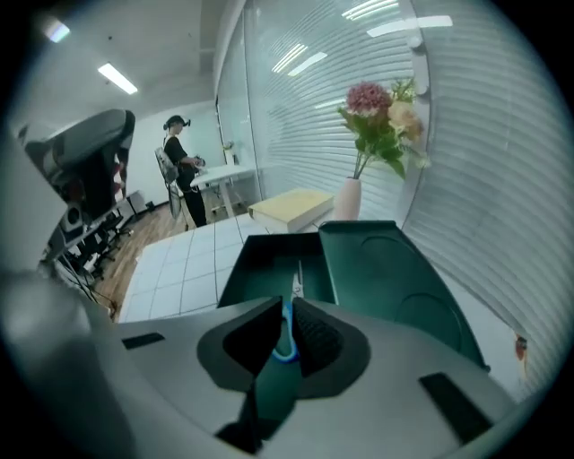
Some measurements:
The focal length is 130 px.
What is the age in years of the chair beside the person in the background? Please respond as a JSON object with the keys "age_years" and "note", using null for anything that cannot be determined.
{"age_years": null, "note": "The age of the chair cannot be determined from the photo."}
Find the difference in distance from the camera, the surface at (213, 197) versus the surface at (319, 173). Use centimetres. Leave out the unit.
185.2
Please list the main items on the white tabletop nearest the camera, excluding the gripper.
Flowers in a vase, a yellowish box-like object, an open green case, and scissors
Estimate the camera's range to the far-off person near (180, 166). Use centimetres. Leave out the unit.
115.4
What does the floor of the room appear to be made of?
The floor appears to be made of wood or a wood-look material.
